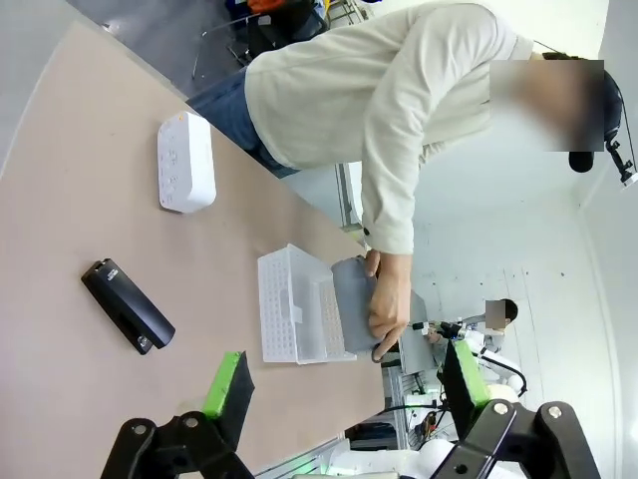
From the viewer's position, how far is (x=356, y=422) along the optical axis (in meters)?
0.94

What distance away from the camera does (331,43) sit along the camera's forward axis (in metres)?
0.64

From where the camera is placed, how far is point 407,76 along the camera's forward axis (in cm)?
53.2

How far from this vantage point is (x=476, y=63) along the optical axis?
0.58m

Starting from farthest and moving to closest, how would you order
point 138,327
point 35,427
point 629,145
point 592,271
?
point 592,271 > point 629,145 > point 138,327 > point 35,427

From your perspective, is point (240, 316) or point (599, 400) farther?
point (599, 400)

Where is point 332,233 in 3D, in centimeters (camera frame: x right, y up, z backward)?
(1.9, 7.6, -108.1)

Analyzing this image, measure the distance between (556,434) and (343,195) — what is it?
1649mm

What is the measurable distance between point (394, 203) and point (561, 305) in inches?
151.57

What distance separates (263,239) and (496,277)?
3764 millimetres

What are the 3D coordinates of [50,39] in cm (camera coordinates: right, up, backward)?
(-35.1, 27.8, -29.8)

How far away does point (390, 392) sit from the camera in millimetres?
2069

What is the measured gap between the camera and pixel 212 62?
76.94 inches

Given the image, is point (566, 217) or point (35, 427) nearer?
point (35, 427)

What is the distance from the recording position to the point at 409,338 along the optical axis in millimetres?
2262

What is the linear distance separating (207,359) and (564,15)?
3.25 meters

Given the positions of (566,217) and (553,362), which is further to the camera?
(566,217)

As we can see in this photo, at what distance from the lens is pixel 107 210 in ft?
1.25

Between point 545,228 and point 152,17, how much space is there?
13.950 ft

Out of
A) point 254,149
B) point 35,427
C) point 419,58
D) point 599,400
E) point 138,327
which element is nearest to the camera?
point 35,427

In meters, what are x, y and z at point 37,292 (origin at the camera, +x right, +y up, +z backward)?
(-0.288, -0.035, -0.278)

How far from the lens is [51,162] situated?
311mm

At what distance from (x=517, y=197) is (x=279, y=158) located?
12.364 feet
